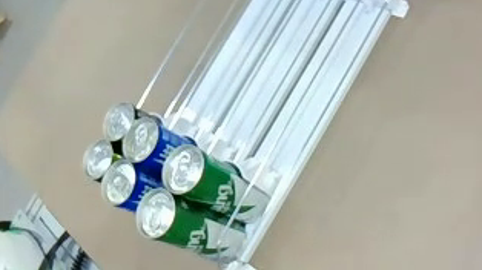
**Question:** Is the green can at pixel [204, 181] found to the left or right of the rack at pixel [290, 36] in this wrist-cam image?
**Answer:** Left

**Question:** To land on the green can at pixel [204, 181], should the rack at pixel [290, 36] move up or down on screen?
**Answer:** Down

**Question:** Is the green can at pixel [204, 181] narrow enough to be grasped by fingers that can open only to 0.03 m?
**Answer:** No

